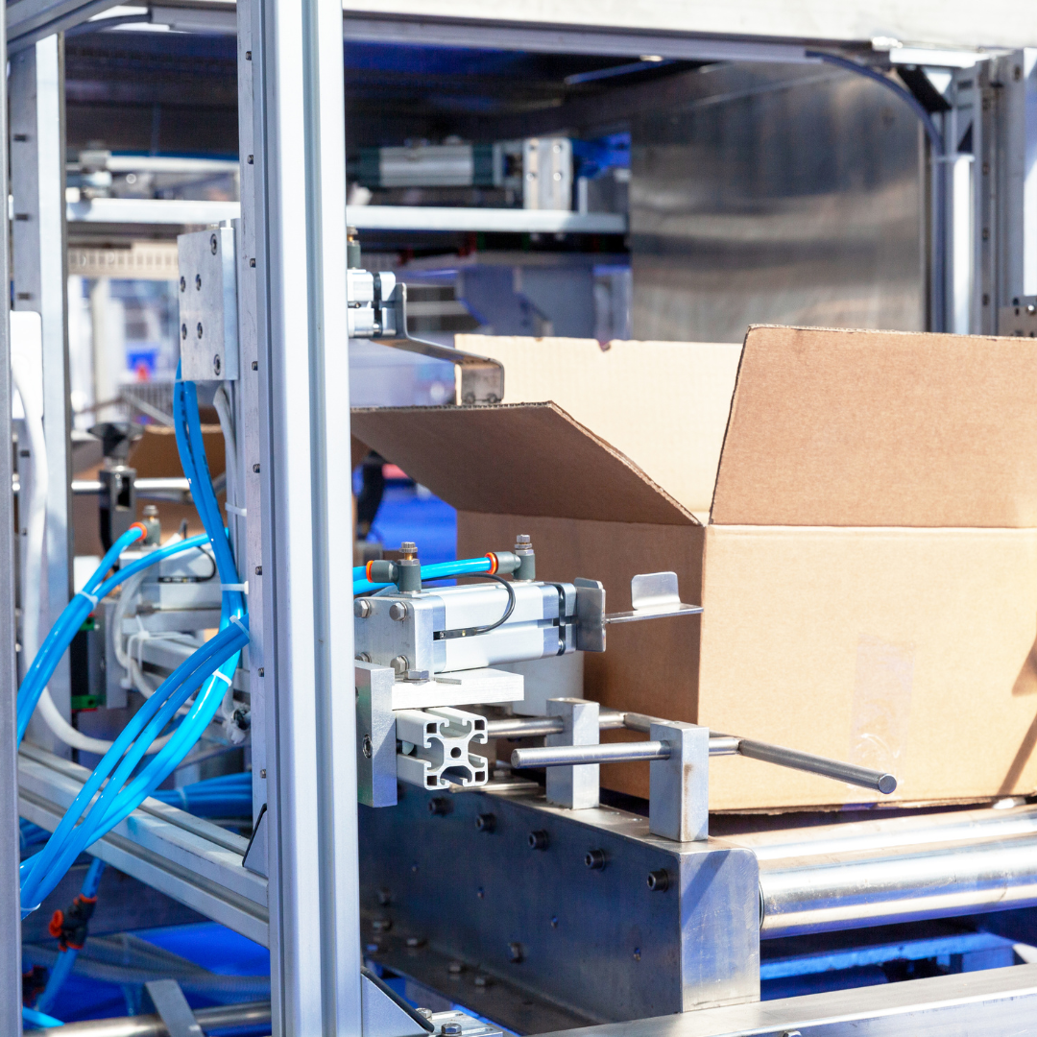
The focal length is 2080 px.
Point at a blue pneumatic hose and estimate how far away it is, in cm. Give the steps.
Position in the image: (69, 951)
Opposite edges: (44, 1011), (101, 859)
Size in the image = sqrt((101 - 44)**2 + (1011 - 859)**2) = 162 px
Real size ~ 10.8 cm
Depth = focal length * real size / size in the image = 2080 * 10.8 / 162 = 138.7 cm
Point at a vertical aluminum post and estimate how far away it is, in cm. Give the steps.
Position in the image: (51, 309)
Opposite edges: (36, 44), (66, 755)
Size in the image = sqrt((66 - 36)**2 + (755 - 44)**2) = 712 px
Real size ~ 48.2 cm
Depth = focal length * real size / size in the image = 2080 * 48.2 / 712 = 140.8 cm
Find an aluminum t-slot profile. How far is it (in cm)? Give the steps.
Position in the image: (441, 748)
Opposite edges: (397, 734), (488, 763)
Size in the image = sqrt((488 - 397)**2 + (763 - 734)**2) = 96 px
Real size ~ 4.5 cm
Depth = focal length * real size / size in the image = 2080 * 4.5 / 96 = 97.5 cm
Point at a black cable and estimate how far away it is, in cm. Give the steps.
Position in the image: (478, 629)
Opposite edges: (433, 639), (511, 586)
Size in the image = sqrt((511 - 433)**2 + (639 - 586)**2) = 94 px
Real size ~ 4.7 cm
Depth = focal length * real size / size in the image = 2080 * 4.7 / 94 = 104.0 cm
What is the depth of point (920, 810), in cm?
118.6
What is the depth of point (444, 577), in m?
1.09
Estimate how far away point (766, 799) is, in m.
1.12
